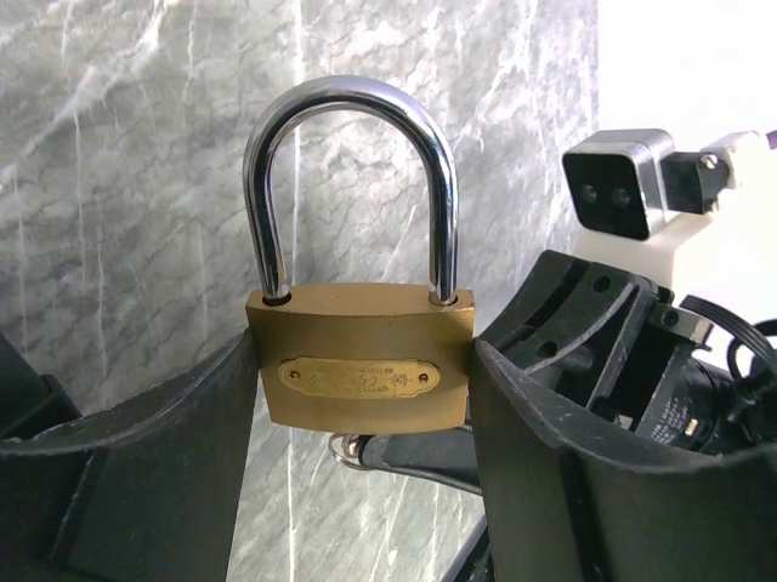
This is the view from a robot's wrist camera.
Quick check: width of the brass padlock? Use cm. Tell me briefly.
About 5.4 centimetres.
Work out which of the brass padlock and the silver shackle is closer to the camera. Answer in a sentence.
The silver shackle is closer to the camera.
